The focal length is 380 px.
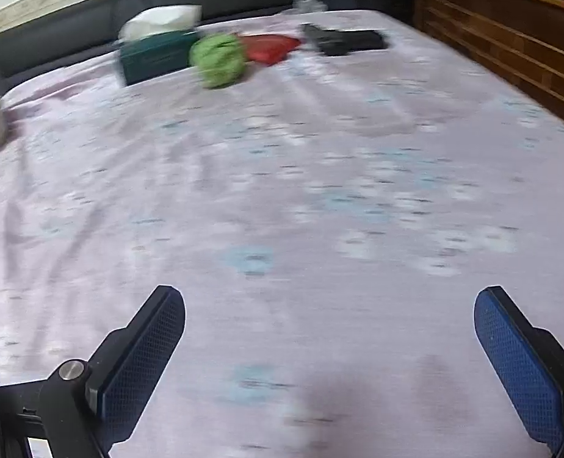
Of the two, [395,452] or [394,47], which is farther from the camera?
[394,47]

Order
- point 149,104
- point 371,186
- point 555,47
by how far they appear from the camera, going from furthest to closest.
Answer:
1. point 555,47
2. point 149,104
3. point 371,186

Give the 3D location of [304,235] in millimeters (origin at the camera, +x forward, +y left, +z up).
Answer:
(250, -15, -4)

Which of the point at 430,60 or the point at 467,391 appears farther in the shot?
the point at 430,60

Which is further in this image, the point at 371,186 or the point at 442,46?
the point at 442,46

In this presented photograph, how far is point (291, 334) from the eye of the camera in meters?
0.195

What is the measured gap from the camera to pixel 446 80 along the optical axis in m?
0.410

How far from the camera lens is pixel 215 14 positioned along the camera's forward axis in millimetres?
1371

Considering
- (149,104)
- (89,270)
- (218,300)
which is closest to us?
(218,300)

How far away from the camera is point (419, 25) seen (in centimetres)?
123.5

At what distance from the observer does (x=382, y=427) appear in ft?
0.491

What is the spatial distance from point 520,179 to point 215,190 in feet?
0.818

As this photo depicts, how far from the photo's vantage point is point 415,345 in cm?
17.9

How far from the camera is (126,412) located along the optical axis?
0.076m

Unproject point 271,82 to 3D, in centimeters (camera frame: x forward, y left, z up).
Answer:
(45.4, 1.6, 18.7)

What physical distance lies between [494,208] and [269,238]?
163 millimetres

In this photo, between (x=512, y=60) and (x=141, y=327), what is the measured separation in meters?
1.004

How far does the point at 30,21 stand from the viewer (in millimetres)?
1328

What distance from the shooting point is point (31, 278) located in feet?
0.792

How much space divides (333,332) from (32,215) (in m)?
0.294

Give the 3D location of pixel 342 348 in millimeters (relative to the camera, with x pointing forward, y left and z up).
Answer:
(185, -29, -62)

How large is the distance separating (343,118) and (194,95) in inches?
8.30

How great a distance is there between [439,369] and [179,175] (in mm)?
255
